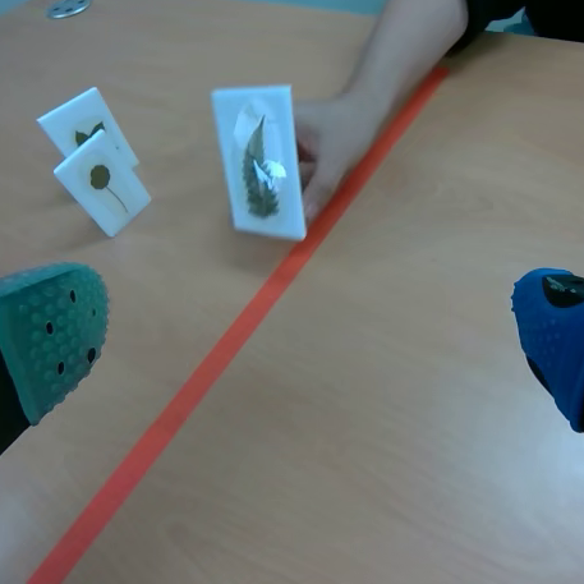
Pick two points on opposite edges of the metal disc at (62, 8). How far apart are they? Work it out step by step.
True size ≈ 7.5 cm
Opposite edges: (47, 14), (89, 0)
Size in the image = sqrt((89 - 47)^2 + (14 - 0)^2) = 44 px
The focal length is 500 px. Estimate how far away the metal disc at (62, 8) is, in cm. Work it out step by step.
Distance = focal length * true size / size in the image = 500 * 7.5 / 44 = 85.2 cm
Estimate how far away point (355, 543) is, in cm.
29.4
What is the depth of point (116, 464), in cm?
34.1
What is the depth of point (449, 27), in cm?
49.5
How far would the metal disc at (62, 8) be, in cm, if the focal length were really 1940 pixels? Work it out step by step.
Distance = focal length * true size / size in the image = 1940 * 7.5 / 44 = 330.7 cm
